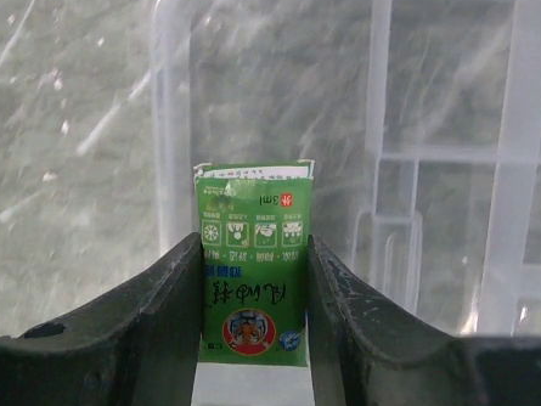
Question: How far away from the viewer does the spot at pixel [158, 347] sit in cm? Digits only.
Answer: 8.8

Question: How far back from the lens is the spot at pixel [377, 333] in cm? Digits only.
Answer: 7.5

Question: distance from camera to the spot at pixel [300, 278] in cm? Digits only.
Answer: 13.5

